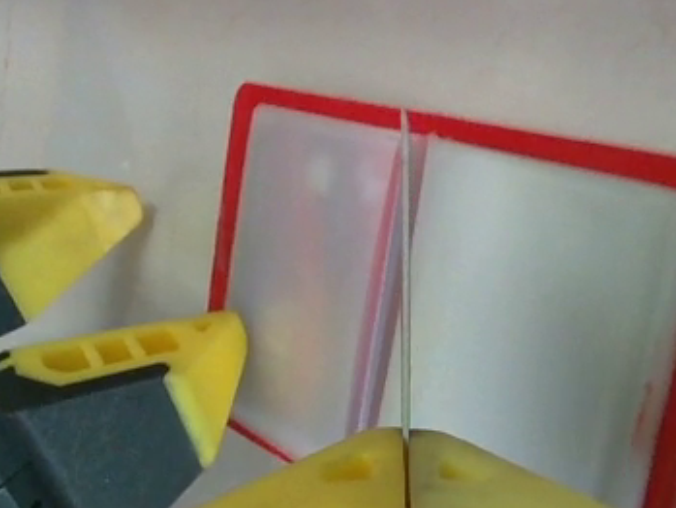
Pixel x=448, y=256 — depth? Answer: Around 0.19 meters.
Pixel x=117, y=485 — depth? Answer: Around 0.20 meters.
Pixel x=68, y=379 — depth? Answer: Around 0.19 meters.
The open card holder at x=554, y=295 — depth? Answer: Around 0.17 meters.
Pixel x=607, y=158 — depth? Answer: Around 0.16 meters.
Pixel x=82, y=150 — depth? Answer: Around 0.36 meters.
